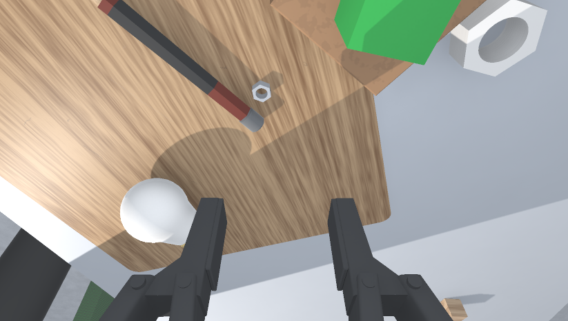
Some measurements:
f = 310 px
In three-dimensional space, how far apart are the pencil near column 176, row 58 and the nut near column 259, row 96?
The pencil near column 176, row 58 and the nut near column 259, row 96 sit about 47 millimeters from each other.
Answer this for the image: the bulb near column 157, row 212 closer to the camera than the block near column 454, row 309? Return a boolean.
true
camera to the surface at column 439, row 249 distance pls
The distance between the lens and the surface at column 439, row 249 is 295 millimeters.
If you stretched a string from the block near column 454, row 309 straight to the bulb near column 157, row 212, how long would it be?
The bulb near column 157, row 212 lies at a distance from the block near column 454, row 309 of about 358 millimeters.
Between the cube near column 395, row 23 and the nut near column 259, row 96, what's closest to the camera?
Looking at the cube near column 395, row 23 and the nut near column 259, row 96, what sits nearer the lens is the cube.
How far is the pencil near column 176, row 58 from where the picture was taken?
The camera's distance to the pencil near column 176, row 58 comes out to 148 millimeters.
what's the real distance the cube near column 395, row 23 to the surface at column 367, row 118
Measured in 3D, the distance from the cube near column 395, row 23 to the surface at column 367, row 118 is 96 millimeters.
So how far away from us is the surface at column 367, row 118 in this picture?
The range from the camera to the surface at column 367, row 118 is 188 millimeters.
